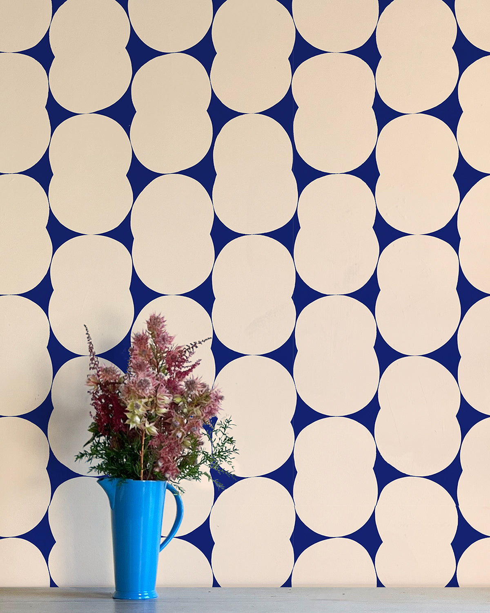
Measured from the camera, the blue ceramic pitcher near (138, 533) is 183 cm away.
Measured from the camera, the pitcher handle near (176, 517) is 189 cm away.
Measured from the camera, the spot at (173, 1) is 214 cm away.
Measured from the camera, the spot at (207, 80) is 212 cm away.
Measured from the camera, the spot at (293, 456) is 202 cm away.
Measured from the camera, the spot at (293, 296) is 207 cm away.
